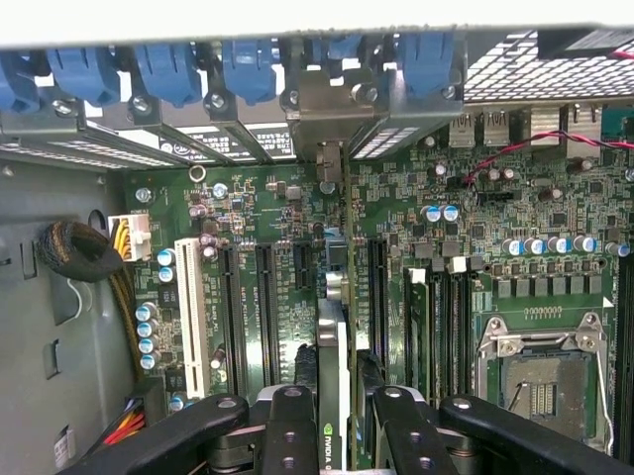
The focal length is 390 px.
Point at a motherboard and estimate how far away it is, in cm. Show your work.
Location: (480, 294)
Endpoints: (152, 257), (617, 299)
Apparent size = √((617 - 152)² + (299 - 257)²) = 467 px
Actual size ≈ 26.5 cm
Depth = focal length · actual size / apparent size = 390 · 26.5 / 467 = 22.1 cm
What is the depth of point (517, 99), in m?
0.17
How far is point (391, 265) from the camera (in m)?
0.22
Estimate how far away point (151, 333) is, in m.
0.21
